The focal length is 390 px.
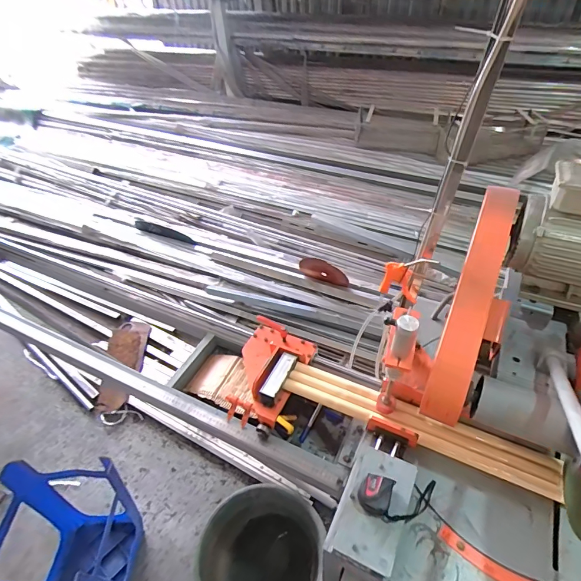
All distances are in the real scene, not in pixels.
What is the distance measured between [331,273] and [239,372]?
107.3cm

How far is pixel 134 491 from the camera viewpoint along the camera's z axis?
1522mm

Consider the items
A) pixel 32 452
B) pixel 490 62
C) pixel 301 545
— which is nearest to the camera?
pixel 490 62

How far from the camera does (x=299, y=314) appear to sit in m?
1.91

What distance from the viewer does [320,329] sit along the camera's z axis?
5.773 ft

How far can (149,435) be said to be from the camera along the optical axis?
166.5 centimetres

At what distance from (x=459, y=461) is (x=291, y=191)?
2.31 m

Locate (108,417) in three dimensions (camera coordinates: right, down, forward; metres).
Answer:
(-0.810, 0.564, 1.738)

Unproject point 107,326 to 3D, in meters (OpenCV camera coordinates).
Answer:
(-1.049, 0.204, 2.245)

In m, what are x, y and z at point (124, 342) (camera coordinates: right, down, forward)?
(-0.861, 0.267, 2.025)

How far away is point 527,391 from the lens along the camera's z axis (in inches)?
26.35

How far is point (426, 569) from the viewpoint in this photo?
0.69 meters

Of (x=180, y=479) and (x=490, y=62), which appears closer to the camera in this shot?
(x=490, y=62)

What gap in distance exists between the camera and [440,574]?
682mm

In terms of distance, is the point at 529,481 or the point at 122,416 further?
the point at 122,416

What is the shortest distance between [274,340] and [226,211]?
1.94 metres

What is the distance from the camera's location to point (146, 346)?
201.0 centimetres

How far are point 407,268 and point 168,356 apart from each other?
1554 mm

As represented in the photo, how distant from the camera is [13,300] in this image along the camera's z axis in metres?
1.85

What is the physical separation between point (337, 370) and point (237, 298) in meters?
1.07

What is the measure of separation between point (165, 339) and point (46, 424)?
0.63m

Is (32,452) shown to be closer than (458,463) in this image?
No

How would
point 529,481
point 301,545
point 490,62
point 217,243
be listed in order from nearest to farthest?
point 490,62, point 529,481, point 301,545, point 217,243
